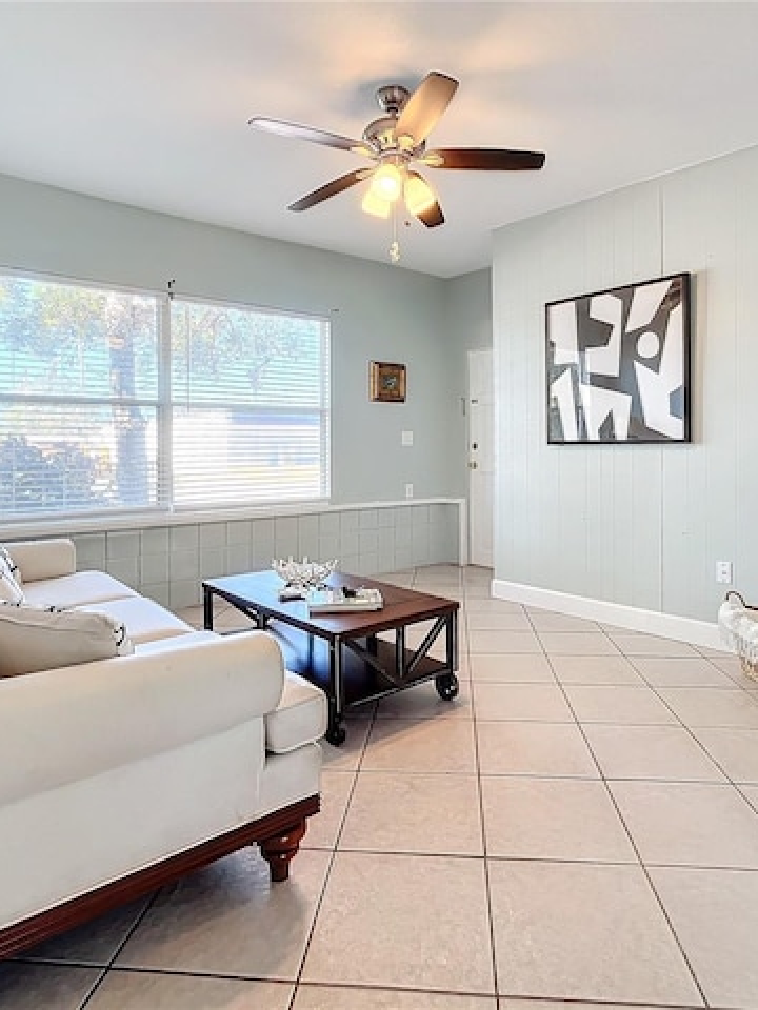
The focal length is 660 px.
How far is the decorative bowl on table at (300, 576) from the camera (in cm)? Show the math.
Edge pixels: (271, 566), (337, 566)
Real span ≈ 29.3 cm
Span in the image = 337 − 271 = 66 px
Depth = focal length × real span / span in the image = 660 × 29.3 / 66 = 293.0 cm
